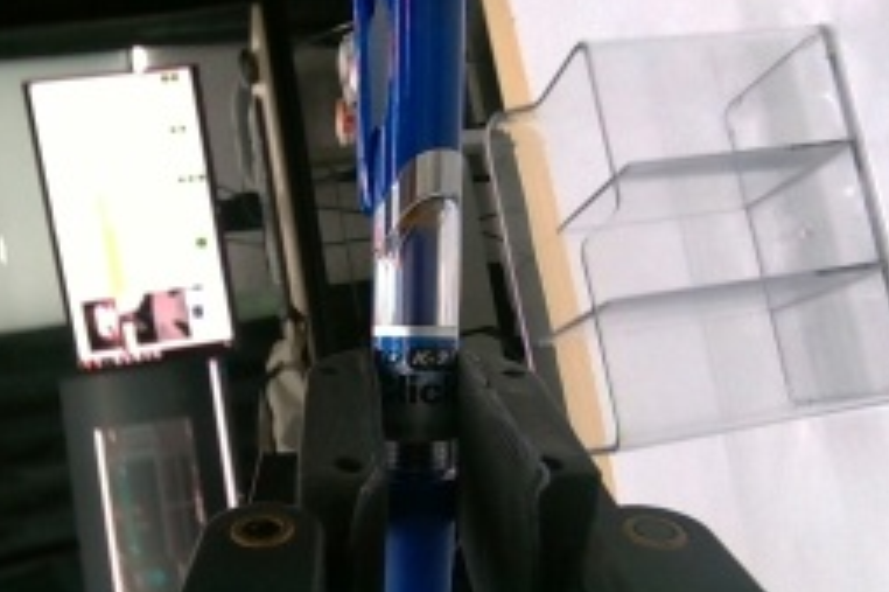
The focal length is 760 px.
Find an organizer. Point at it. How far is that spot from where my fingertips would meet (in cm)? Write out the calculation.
Where the fingertips would meet: pixel (432, 460), depth ≈ 11.4 cm
Organizer: pixel (680, 155), depth ≈ 23.8 cm
Ahead = object depth − fingertip depth = 23.8 − 11.4 = 12.4 cm
Right of the fingertips ≈ 8.9 cm
Down from the fingertips ≈ -8.8 cm
Total distance = √(ahead² + right² + down²) = √(12.4² + 8.9² + (-8.8)²) = 17.6 cm
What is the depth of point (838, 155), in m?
0.250
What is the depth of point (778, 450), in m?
0.305
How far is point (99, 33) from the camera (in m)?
2.134
